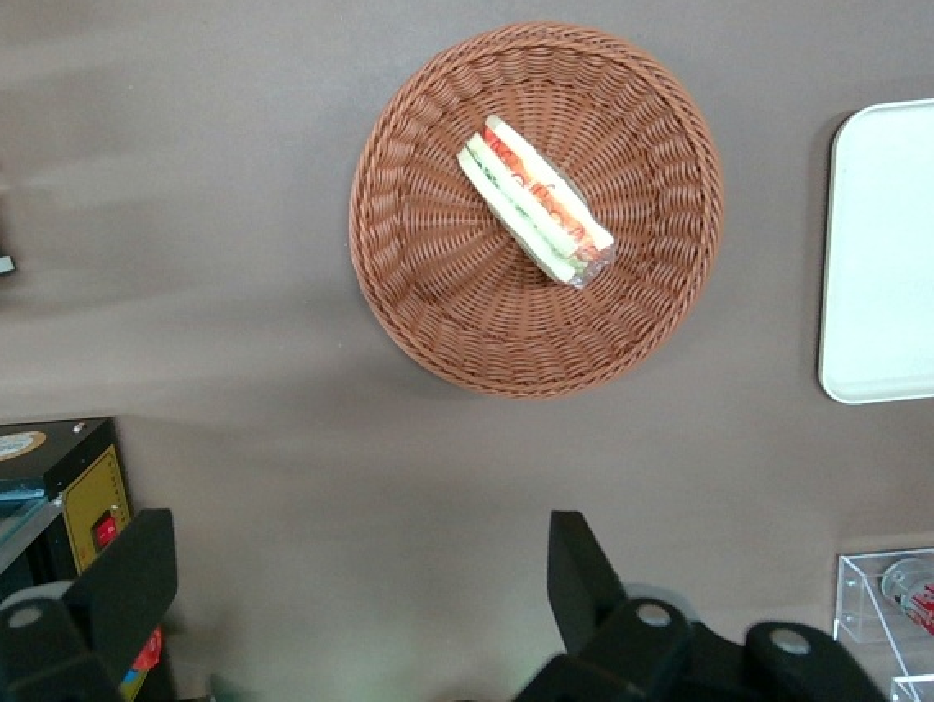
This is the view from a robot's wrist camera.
**Please find the distance between the sandwich and the gripper's fingertips. Answer in m. Number only.**
0.338

**Could you work out the full three-part move from my fingertips to the reddish-brown woven basket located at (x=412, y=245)? Answer in m.**
right 0.013, up 0.049, forward 0.398

